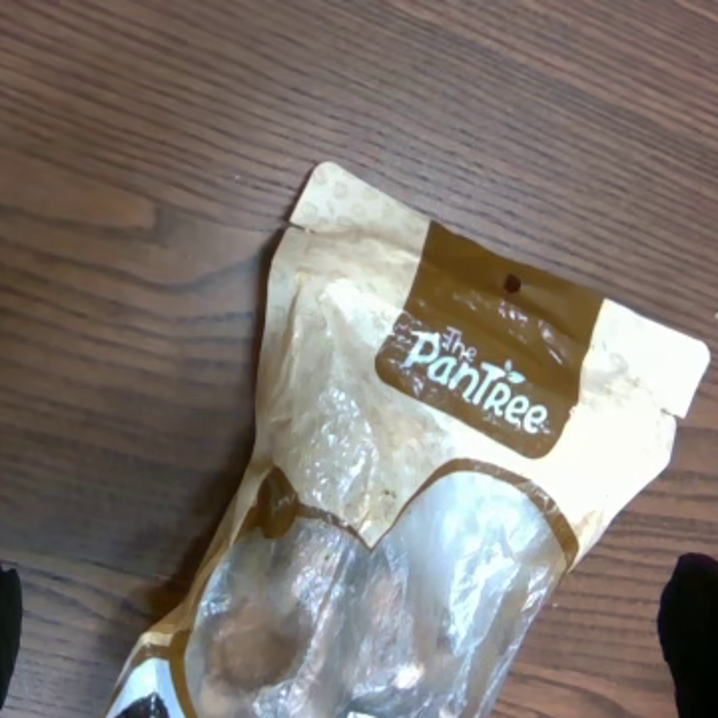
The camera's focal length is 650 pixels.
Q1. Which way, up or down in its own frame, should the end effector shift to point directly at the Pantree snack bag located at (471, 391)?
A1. Shift down.

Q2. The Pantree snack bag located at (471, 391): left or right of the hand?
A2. From what I can see, right.

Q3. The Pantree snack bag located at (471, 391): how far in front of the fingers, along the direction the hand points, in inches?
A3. Something like 4.5 in.

